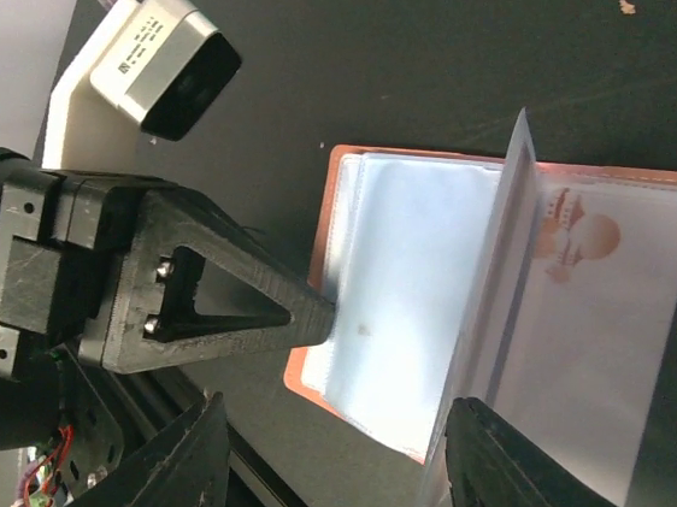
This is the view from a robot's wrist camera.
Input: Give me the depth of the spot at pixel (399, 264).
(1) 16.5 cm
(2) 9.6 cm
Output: 1
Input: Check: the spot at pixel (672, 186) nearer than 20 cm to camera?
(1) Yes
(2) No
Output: 1
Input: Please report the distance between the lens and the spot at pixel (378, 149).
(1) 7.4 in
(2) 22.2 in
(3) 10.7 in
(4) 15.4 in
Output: 1
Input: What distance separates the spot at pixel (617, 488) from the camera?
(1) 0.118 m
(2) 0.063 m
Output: 1
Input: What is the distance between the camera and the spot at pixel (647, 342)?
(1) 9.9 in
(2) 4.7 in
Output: 2
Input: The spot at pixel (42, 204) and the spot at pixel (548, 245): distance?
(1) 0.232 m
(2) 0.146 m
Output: 2
